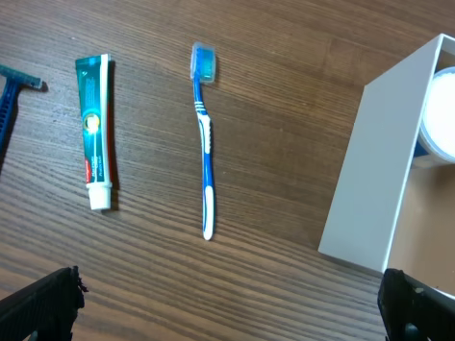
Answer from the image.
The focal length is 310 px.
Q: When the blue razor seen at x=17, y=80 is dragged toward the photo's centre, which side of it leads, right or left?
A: Right.
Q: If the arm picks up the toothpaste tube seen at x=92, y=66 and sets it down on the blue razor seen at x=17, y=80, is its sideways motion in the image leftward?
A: Yes.
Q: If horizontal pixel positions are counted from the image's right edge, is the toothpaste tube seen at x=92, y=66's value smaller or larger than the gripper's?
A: Larger.
